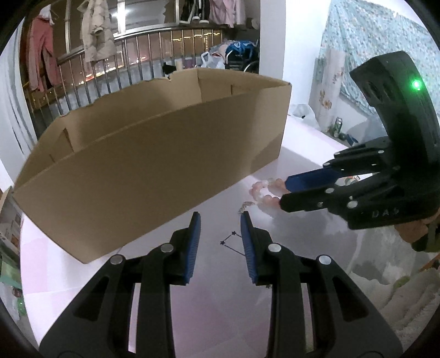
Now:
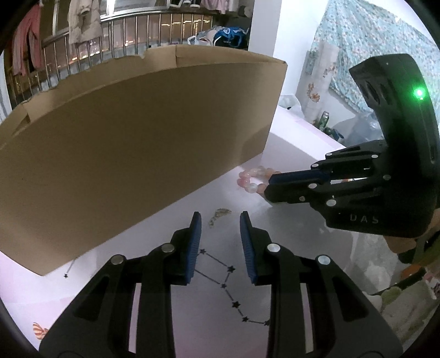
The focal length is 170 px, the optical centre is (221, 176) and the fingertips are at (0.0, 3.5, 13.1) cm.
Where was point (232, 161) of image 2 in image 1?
[247, 171]
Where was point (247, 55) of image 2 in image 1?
[256, 78]
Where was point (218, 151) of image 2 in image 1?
[234, 162]
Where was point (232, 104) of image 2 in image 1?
[245, 123]
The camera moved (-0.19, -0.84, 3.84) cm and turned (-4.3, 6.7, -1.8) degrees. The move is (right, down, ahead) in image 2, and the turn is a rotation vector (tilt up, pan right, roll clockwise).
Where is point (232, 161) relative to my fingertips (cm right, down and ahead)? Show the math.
In image 1: (247, 171)
Lens distortion: small
Corrected for the turn = (247, 171) rotated by (4.3, -6.7, 1.8) degrees = (227, 159)
Shift in x = 227 - 232 = -5 px, too small to triangulate
Depth by eye ≈ 16.8 cm
Right of the camera = (x - centre x) · depth / focal length = (232 - 221) · 16.8 / 170 = 1.1 cm
Down from the camera = (y - centre y) · depth / focal length = (161 - 176) · 16.8 / 170 = -1.5 cm
From the fingertips = (right, down, depth) - fingertips = (1.1, -1.5, 16.8) - (0.0, 3.5, 13.1) = (1.1, -5.0, 3.7) cm
Between the fingers? no
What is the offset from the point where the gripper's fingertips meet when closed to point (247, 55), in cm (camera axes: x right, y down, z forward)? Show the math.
In image 1: (256, 78)
Lens distortion: too large to triangulate
Depth by eye ≈ 14.9 cm
Right of the camera ≈ 2.8 cm
Down from the camera ≈ -13.2 cm
From the fingertips = (right, down, depth) - fingertips = (2.8, -13.2, 14.9) - (0.0, 3.5, 13.1) = (2.8, -16.7, 1.8) cm
Between the fingers? no
